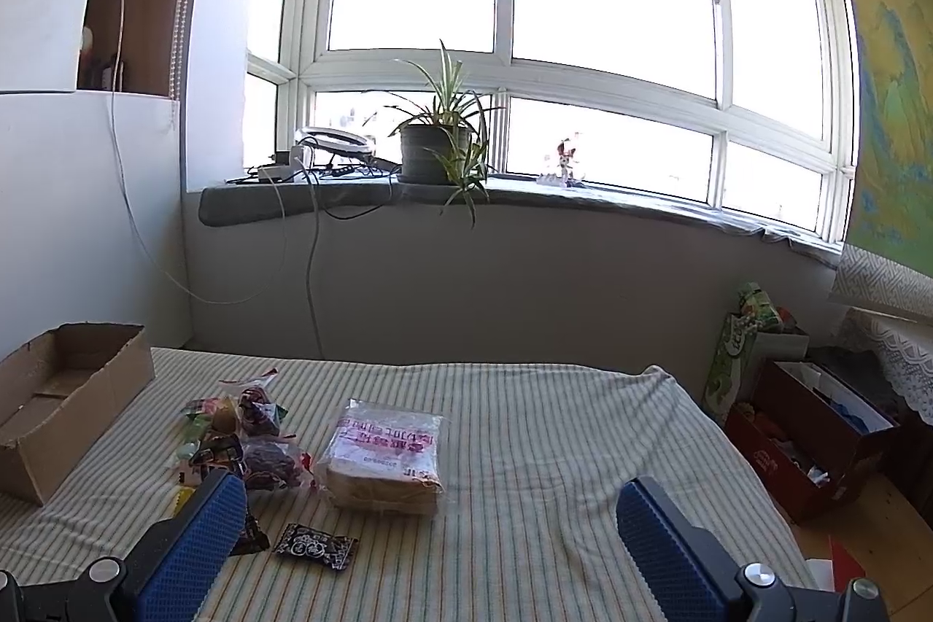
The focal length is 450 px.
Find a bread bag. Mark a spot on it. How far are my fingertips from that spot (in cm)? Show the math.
Where the fingertips would meet: pixel (430, 473), depth ≈ 12.9 cm
Bread bag: pixel (387, 458), depth ≈ 29.6 cm
Ahead = object depth - fingertip depth = 29.6 - 12.9 = 16.7 cm
Right of the fingertips ≈ -2.8 cm
Down from the fingertips ≈ 3.7 cm
Distance = sqrt(ahead^2 + right^2 + down^2) = sqrt(16.7^2 + (-2.8)^2 + 3.7^2) = 17.3 cm
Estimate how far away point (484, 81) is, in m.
1.308
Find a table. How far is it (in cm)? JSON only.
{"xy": [535, 580], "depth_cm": 24.4}
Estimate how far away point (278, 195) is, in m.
0.768
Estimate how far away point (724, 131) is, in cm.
128.9
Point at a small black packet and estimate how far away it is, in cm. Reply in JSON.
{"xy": [314, 545], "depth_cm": 25.6}
